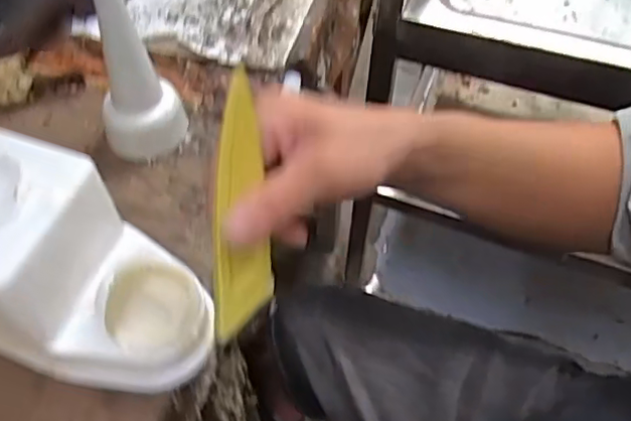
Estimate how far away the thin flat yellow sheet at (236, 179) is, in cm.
29.8
